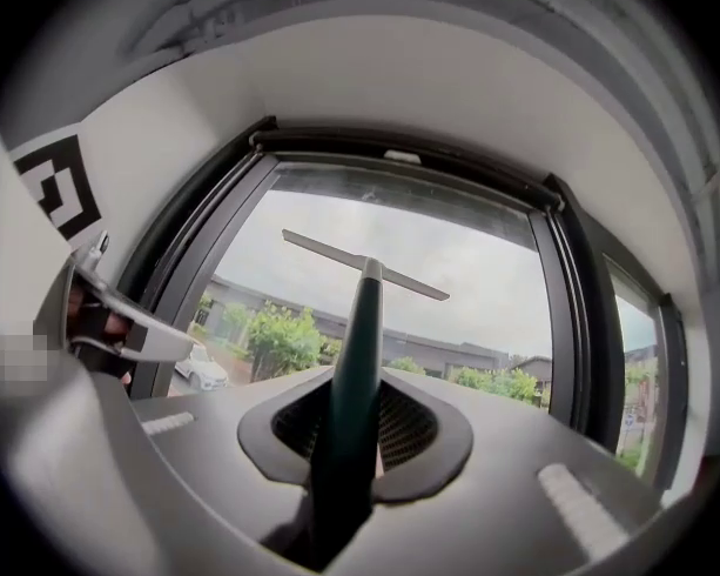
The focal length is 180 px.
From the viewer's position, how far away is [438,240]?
1.185 ft

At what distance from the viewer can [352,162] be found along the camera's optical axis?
416 mm

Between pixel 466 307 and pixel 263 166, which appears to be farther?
pixel 263 166

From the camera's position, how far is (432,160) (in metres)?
0.31

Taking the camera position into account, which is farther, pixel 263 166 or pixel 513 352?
pixel 263 166

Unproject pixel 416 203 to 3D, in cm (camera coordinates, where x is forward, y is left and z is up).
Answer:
(39.3, -13.8, 20.5)

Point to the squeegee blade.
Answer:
(361, 263)

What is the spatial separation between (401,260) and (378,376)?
11.53 inches

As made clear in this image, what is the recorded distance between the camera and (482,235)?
14.18 inches

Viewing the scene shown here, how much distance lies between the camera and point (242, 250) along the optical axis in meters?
0.36

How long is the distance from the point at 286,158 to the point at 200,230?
0.33 meters

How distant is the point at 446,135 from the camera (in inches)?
13.71

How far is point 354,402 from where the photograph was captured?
72 mm

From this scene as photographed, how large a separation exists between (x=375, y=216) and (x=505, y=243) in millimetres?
328

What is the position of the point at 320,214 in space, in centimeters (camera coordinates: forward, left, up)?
(39.4, 9.5, 17.4)

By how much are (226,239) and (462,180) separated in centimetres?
57.1

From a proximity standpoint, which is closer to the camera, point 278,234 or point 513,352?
point 513,352

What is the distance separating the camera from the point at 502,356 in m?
0.27
